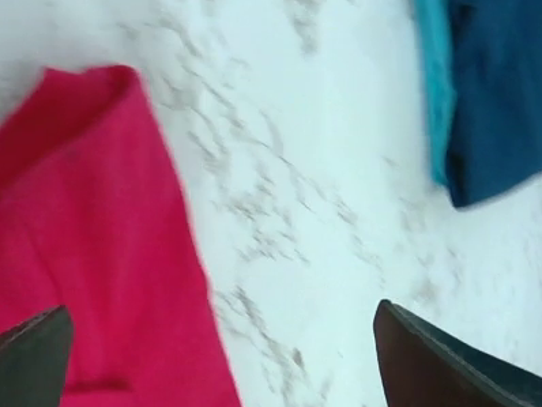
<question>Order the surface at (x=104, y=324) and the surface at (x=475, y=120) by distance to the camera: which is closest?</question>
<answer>The surface at (x=104, y=324).</answer>
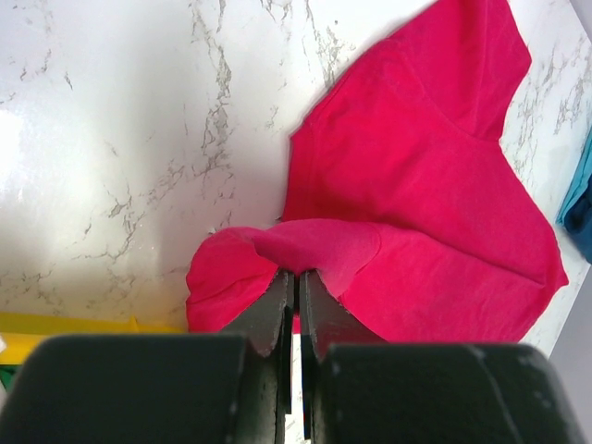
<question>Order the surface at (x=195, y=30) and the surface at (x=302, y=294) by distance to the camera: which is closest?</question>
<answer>The surface at (x=302, y=294).</answer>
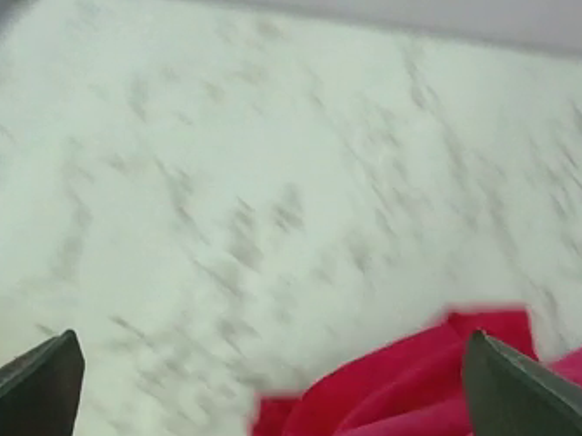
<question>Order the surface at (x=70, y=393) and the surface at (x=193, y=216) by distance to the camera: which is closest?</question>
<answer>The surface at (x=70, y=393).</answer>
